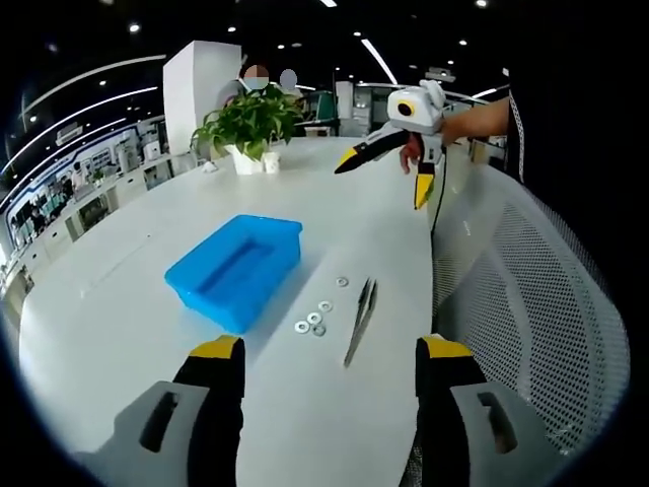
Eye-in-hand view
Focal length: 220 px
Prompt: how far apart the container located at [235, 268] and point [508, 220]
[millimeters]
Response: 383

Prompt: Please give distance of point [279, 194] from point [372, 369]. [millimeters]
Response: 474

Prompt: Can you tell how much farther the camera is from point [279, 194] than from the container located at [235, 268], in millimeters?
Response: 248

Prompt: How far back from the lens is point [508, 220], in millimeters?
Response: 201

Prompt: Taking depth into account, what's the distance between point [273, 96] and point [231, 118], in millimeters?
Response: 164

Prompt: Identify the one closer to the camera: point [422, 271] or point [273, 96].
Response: point [422, 271]

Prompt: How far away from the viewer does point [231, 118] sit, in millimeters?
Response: 562

